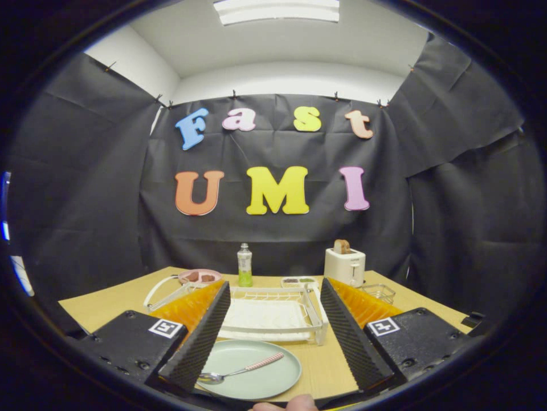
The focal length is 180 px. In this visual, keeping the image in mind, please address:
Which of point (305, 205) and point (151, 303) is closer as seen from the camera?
point (151, 303)

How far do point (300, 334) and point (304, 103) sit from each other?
146.5 centimetres

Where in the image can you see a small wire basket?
[380,293]

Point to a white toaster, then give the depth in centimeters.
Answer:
(344, 265), 62.8 centimeters

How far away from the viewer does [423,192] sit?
0.838 meters

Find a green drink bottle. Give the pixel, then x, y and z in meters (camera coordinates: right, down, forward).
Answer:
(245,265), at (-0.116, 0.280, 0.706)

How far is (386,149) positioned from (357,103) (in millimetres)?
514

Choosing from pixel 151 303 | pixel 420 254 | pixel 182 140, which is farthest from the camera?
pixel 182 140

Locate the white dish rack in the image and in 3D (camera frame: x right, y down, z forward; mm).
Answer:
(271,314), at (-7, 345, 426)

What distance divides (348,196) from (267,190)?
0.479m

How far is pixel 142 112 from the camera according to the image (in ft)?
2.966

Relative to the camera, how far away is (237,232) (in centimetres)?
98.8

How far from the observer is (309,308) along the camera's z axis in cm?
41.6

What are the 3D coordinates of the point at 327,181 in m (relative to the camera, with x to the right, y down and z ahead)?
(0.315, -0.164, 1.040)

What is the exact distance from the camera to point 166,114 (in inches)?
44.58

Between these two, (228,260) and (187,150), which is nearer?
(228,260)

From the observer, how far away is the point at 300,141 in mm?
1080

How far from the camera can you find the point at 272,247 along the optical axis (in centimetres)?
97.1

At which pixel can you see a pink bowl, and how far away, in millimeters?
[199,277], 727 millimeters

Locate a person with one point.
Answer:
(303, 403)

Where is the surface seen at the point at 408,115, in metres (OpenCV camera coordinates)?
(0.912, -0.717, 0.837)

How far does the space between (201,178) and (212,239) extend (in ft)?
1.364

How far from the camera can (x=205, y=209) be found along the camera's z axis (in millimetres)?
1008
